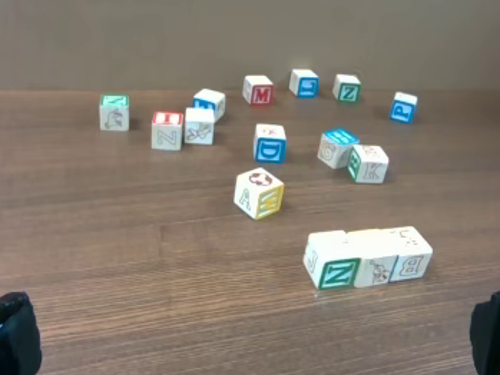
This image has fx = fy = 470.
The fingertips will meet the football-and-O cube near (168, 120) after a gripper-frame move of 9.8 cm to the left, 10.9 cm down and 37.3 cm forward.
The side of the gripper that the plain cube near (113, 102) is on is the left.
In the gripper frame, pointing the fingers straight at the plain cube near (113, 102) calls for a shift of 16.0 cm to the left and 9.8 cm down.
